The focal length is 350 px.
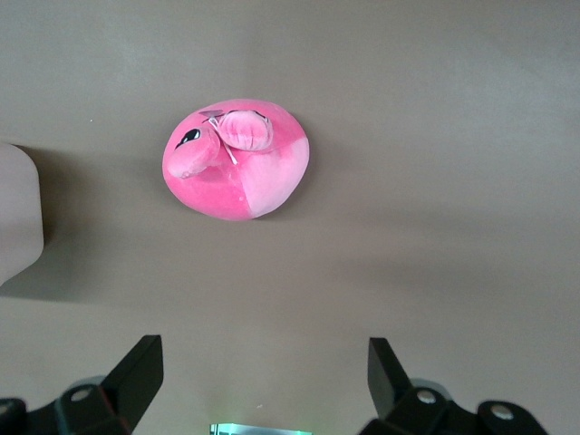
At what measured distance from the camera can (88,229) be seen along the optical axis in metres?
0.559

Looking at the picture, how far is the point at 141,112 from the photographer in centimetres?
51.1

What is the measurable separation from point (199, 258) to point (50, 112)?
30.8 centimetres

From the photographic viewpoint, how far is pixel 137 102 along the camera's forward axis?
507mm

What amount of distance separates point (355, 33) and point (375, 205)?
0.803 feet

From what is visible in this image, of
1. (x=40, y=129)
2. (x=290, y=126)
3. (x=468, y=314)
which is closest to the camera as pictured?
(x=290, y=126)

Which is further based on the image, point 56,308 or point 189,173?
point 56,308

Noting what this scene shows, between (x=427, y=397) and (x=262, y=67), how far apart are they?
0.478 metres

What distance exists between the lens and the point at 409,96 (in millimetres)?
499

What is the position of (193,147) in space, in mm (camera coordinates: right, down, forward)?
(-94, -68, 334)

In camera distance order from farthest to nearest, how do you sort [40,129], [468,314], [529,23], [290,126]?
[468,314] → [40,129] → [529,23] → [290,126]

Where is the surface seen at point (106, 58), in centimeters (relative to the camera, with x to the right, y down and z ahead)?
(-26.3, -22.7, 49.2)

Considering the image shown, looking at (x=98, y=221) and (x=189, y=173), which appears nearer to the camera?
(x=189, y=173)

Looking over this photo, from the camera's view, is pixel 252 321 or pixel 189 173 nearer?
pixel 189 173

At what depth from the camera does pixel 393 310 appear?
23.06 inches

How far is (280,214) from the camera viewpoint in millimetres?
547

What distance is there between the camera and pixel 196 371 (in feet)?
2.051

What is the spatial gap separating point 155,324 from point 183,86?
0.395m

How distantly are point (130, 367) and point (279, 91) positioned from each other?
0.445 m

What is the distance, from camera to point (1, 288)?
58.8cm

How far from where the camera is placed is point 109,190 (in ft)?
1.779

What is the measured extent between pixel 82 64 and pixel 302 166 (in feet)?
1.149

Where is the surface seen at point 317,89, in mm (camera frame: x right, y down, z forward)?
(36, -185, 498)
